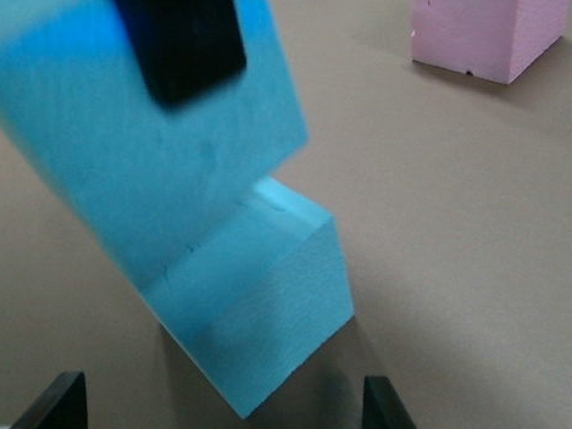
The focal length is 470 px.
[request] Camera distance of the point at (203, 272)? I need it in centimetres.
[reply] 13.7 cm.
[request] Which is nearer in depth, the point at (367, 178) or the point at (217, 115)?
[reply] The point at (217, 115).
[request] How far does the camera sit from the point at (571, 71)? I need it in centimetres.
[reply] 26.2 cm.
[request] How far does the point at (217, 115) sit from the point at (203, 272)? I need it in centimetres.
[reply] 4.9 cm.
[request] Checking: how far is the point at (29, 360) from my camera right now? I need it in centimetres.
[reply] 20.5 cm.
